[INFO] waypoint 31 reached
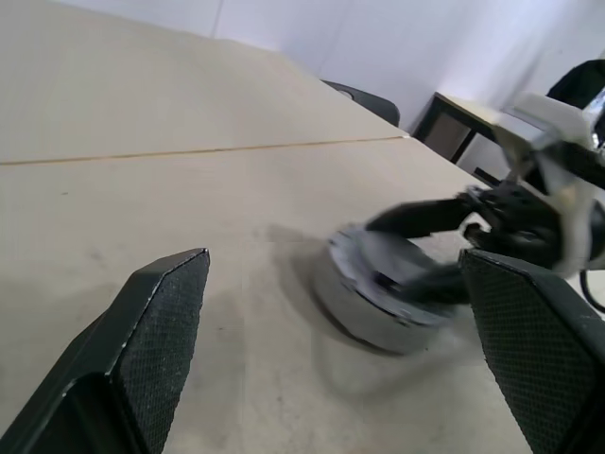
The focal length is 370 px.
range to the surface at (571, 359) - 62 millimetres
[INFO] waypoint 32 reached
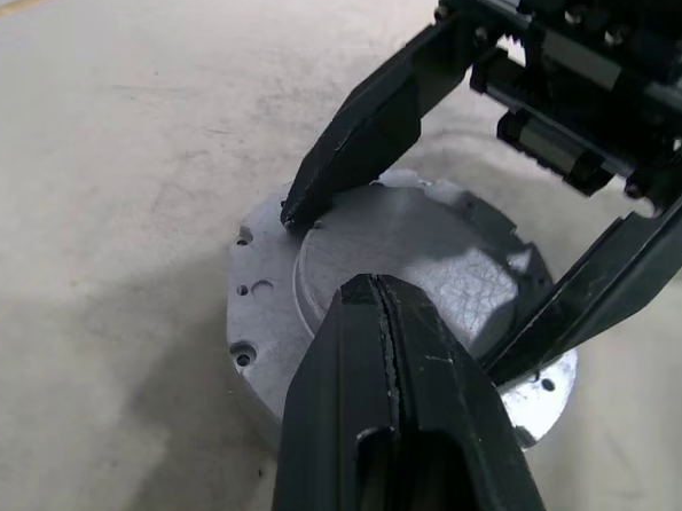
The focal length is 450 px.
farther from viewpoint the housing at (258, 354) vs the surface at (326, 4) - The surface at (326, 4)
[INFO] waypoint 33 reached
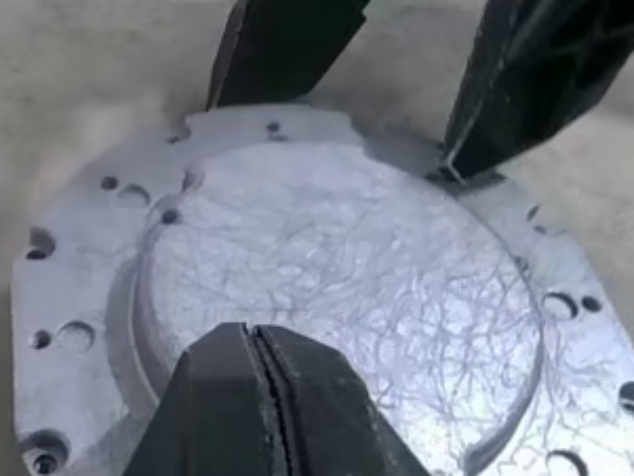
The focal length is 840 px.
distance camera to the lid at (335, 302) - 119 millimetres
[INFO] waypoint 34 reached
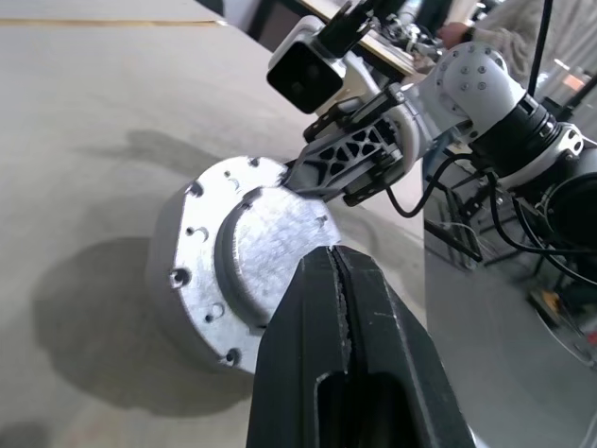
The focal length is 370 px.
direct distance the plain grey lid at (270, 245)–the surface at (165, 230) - 42 millimetres
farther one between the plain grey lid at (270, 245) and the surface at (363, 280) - The plain grey lid at (270, 245)
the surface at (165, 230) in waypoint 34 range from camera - 147 millimetres
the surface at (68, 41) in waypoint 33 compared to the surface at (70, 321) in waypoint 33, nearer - The surface at (70, 321) in waypoint 33
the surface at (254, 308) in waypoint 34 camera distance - 141 millimetres
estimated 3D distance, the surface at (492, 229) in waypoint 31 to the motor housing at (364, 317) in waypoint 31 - 108 millimetres
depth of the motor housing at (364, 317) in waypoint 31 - 213 millimetres
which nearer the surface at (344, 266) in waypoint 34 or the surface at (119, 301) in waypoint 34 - The surface at (344, 266) in waypoint 34
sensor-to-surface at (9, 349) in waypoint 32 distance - 125 millimetres
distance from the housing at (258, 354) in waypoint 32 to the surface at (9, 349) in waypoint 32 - 76 millimetres
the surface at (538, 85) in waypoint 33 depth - 147 millimetres
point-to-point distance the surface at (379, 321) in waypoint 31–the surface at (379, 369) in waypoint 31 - 31 millimetres
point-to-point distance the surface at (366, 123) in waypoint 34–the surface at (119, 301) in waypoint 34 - 171 millimetres
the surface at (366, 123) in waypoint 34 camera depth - 230 millimetres
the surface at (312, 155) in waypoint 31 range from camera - 440 millimetres
